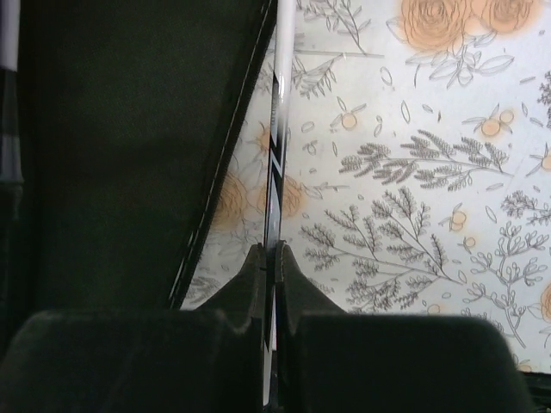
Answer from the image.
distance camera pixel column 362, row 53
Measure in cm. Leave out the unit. 19.7
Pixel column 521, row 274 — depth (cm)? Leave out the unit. 23.6
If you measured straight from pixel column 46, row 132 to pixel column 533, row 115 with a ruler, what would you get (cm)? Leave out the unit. 29.9
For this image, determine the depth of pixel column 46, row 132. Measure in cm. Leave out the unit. 20.2
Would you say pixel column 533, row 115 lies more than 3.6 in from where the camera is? yes
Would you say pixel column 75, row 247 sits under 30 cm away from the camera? yes
